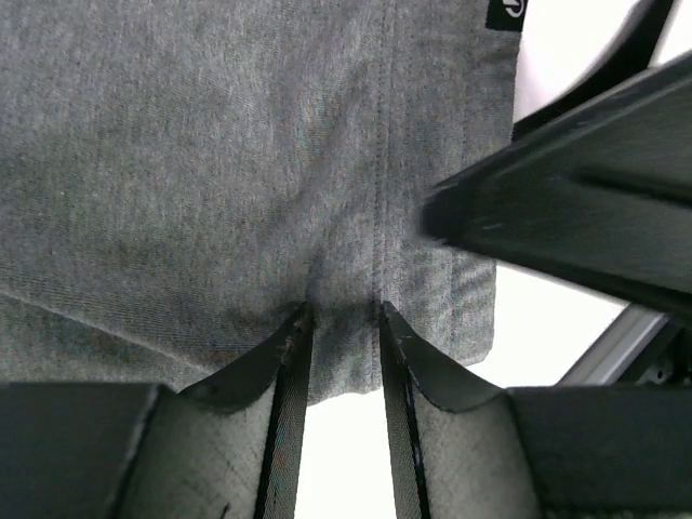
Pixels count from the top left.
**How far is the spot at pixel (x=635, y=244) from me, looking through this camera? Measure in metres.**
Around 0.083 metres.

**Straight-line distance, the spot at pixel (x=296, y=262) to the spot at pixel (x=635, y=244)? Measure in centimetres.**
9.1 centimetres or so.

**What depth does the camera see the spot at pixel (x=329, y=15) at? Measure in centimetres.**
Roughly 13.6 centimetres.

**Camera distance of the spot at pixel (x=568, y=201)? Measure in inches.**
It's 3.5 inches away.

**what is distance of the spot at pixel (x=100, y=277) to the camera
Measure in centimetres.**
Looks like 11.9 centimetres.

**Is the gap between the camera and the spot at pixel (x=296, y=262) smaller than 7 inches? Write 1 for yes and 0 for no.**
1

